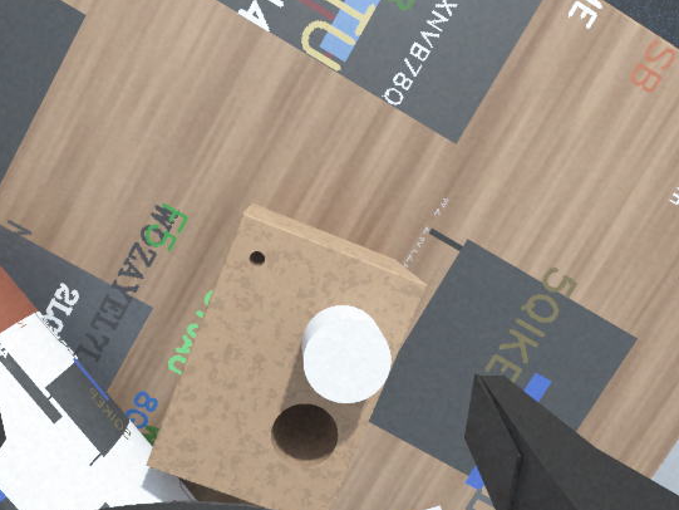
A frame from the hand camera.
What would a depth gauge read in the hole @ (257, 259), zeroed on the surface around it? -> 0.8 cm.
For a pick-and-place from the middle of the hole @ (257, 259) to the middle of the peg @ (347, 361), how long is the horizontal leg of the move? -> 3.7 cm.
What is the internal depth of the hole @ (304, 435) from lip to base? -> 4.0 cm.
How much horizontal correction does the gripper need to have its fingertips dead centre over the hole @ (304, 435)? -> 3.4 cm.
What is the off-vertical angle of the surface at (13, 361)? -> 30°.
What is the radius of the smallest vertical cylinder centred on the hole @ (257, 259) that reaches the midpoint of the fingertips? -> 2.7 cm.
